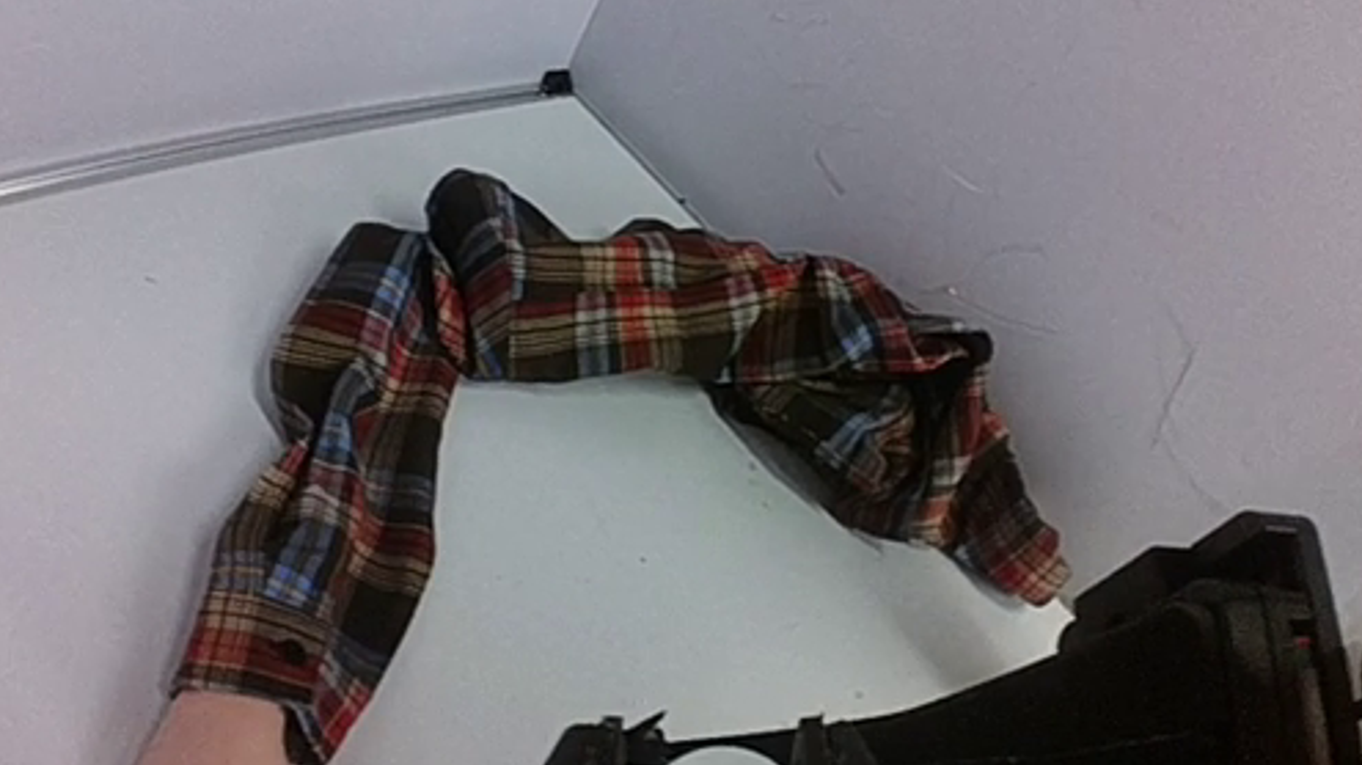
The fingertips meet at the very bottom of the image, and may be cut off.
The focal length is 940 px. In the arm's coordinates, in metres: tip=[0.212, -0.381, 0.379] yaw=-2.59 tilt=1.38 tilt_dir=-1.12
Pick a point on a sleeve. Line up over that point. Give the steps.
Sleeve: pixel (323, 551)
Spot straight below the gripper: below the picture
Error right in the picture ~ -0.049 m
Error up in the picture ~ 0.208 m
Picture right, in the arm's axes = (cos(yaw), sin(yaw)) = (cos(-2.59), sin(-2.59)) = (-0.852, -0.524)
Picture up, in the arm's axes = (-sin(yaw), cos(yaw)) = (0.524, -0.852)
Move = error right * picture right + error up * picture up = -0.049 * (-0.852, -0.524) + 0.208 * (0.524, -0.852) = (0.151, -0.152) m
Goal = tip + move = (0.212, -0.381) + (0.151, -0.152) = (0.363, -0.533) m
Distance to move = sqrt(0.151**2 + (-0.152)**2) = 0.214 m
Lined up to begin with (within 0.02 m)? 0.214 >= 0.02, so no
